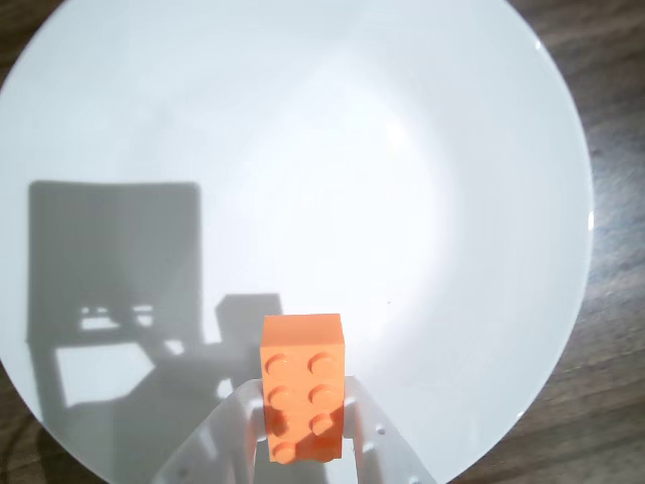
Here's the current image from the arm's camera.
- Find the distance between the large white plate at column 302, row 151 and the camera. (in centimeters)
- Roughly 11.9 centimeters
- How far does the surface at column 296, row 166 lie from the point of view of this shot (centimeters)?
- Roughly 12.0 centimeters
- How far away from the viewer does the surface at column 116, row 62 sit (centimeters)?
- Roughly 10.8 centimeters
